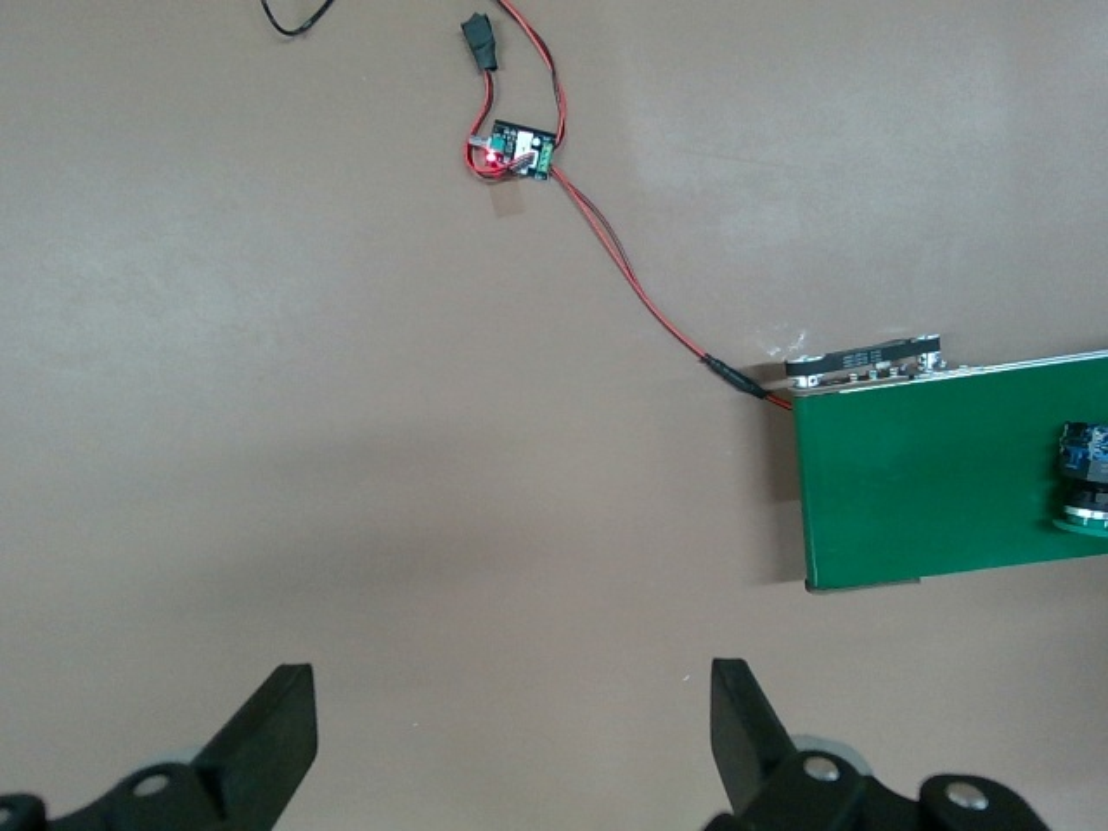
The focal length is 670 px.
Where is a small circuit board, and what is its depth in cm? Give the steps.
Location: (513, 142)
Endpoints: (488, 142), (552, 158)
Apparent span = sqrt((552 - 488)^2 + (158 - 142)^2) = 66 px
Actual span: about 5.0 cm
Depth = focal length * actual span / apparent span = 670 * 5.0 / 66 = 50.8 cm
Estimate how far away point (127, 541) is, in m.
0.587
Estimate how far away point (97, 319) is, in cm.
55.2
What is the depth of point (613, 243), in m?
0.530
